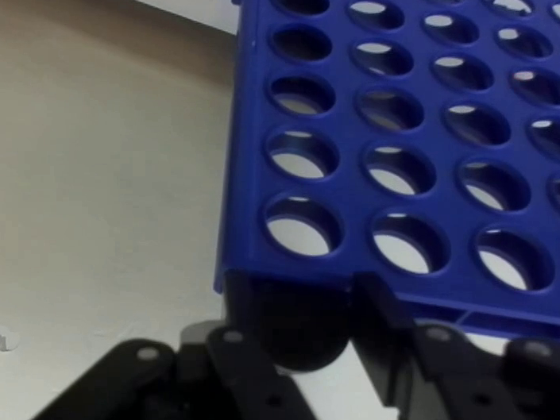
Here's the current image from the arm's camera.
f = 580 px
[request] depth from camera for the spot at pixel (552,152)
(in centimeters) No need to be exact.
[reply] 24
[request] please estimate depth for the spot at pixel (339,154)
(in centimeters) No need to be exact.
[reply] 21
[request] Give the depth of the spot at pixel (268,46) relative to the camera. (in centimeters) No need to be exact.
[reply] 24
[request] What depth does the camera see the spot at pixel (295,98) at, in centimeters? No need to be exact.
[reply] 23
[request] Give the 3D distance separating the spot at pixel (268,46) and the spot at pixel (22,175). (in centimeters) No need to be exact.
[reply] 17
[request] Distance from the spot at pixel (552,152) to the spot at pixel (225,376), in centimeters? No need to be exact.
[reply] 18
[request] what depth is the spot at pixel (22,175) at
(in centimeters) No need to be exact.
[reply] 31
